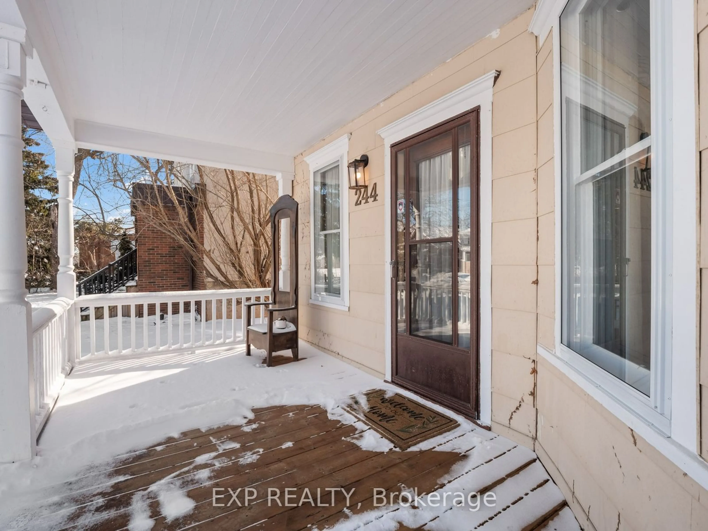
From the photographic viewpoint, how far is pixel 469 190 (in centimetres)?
253

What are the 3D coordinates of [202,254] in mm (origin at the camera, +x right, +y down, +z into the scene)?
(-3111, -218, 7457)

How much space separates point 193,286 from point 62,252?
5151mm

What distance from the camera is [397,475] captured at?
6.15 ft

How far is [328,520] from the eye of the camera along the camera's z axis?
157 cm

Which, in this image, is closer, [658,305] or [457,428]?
[658,305]

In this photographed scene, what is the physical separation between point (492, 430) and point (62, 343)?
3945mm

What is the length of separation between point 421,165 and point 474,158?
574 mm

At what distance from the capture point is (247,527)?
152cm

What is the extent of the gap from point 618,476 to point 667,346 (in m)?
0.60

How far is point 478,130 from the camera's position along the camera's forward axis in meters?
2.45

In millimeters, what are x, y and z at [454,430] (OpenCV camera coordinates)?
(653, 1069, 2350)

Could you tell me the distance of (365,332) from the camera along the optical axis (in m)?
3.67

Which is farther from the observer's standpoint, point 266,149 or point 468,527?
point 266,149

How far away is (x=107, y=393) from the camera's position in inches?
119

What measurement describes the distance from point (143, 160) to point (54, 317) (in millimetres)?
4980

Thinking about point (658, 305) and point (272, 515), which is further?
point (272, 515)

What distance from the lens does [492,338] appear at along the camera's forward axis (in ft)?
7.83

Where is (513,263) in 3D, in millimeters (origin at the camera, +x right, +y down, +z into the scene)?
(988, -13, 2242)

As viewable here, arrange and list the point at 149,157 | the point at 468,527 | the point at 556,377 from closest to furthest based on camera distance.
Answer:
the point at 468,527, the point at 556,377, the point at 149,157

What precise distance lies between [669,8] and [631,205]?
0.57m

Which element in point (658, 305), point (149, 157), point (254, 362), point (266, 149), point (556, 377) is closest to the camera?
point (658, 305)

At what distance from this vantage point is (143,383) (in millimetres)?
3291
